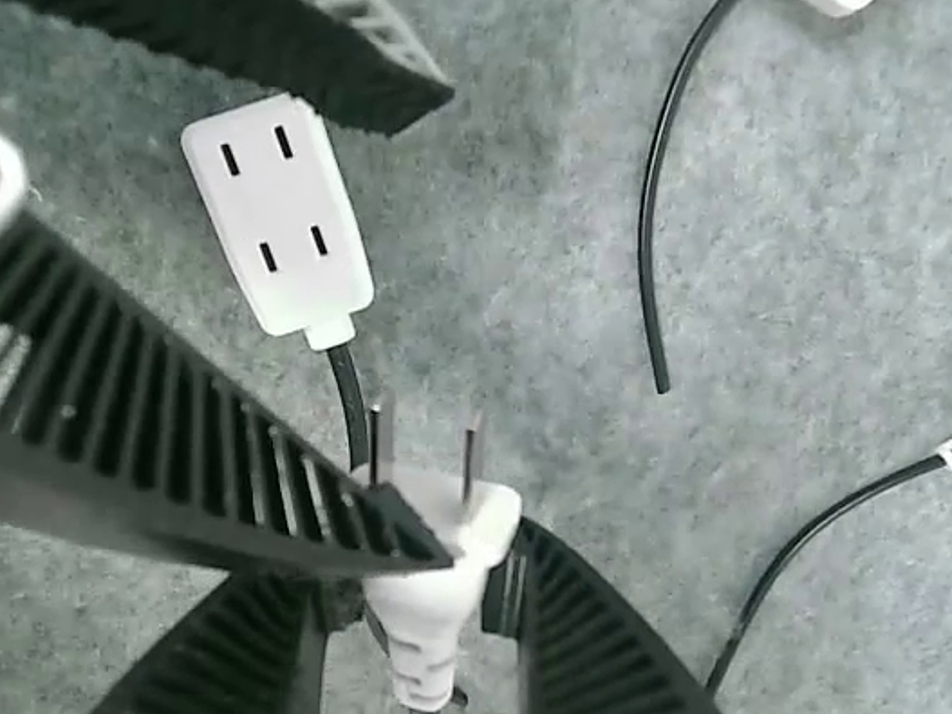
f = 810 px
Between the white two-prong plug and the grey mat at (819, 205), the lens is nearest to the white two-prong plug.
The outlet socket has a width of 1.2 inches.
